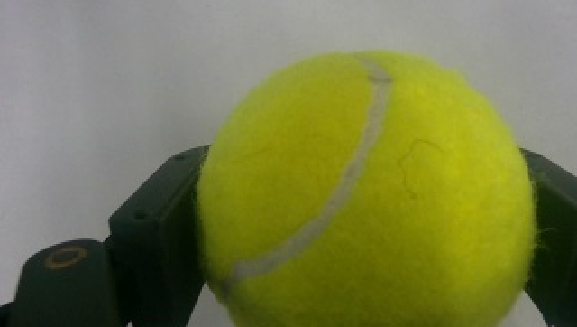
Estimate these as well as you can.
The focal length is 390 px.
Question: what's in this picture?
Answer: a fuzzy yellow-green tennis ball is held between the dark fingers of a gripper, with a plain pale grey background behind it.

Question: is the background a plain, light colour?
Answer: yes, it's a plain pale grey.

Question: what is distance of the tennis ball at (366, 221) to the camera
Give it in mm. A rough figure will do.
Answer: 63

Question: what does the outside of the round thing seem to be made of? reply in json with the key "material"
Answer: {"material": "fuzzy felt"}

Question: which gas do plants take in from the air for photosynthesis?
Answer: plants take in carbon dioxide for photosynthesis.

